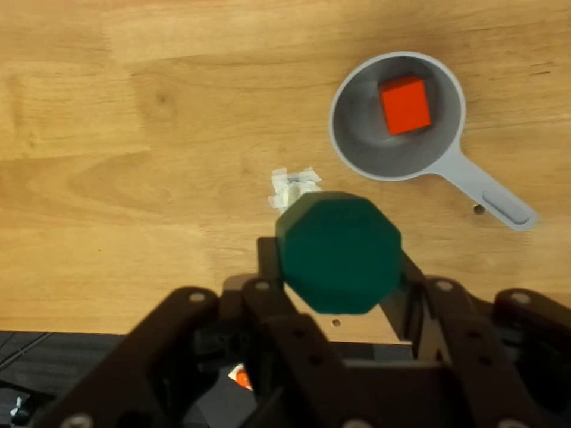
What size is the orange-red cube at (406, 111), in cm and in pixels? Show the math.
Actual size: about 3.9 cm
Endpoints: (399, 78), (411, 130)
Size in pixels = sqrt((411 - 399)^2 + (130 - 78)^2) = 53 px
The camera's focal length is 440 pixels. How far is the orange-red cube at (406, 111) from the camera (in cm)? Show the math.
Depth = focal length * actual size / size in pixels = 440 * 3.9 / 53 = 32.4 cm
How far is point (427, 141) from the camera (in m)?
0.320
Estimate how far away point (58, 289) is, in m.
0.496
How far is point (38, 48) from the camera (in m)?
0.371
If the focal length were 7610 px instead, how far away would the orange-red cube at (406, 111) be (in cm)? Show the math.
Depth = focal length * actual size / size in pixels = 7610 * 3.9 / 53 = 560.0 cm
